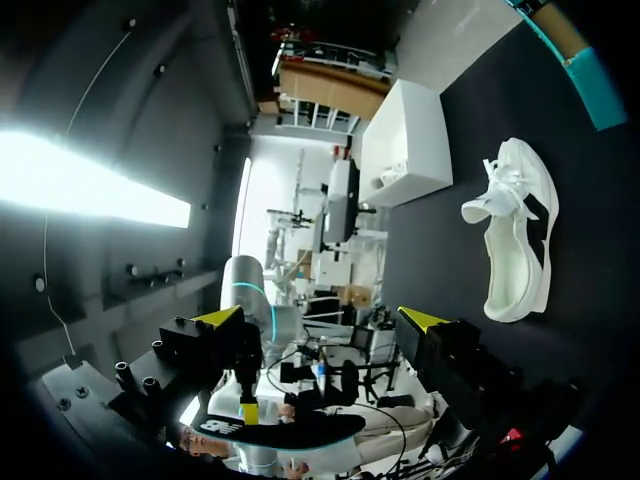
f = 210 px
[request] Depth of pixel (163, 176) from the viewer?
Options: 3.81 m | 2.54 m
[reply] 2.54 m
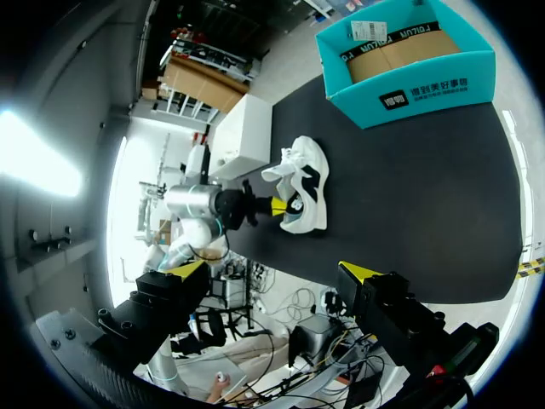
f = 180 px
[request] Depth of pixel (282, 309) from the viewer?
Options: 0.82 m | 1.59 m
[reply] 1.59 m
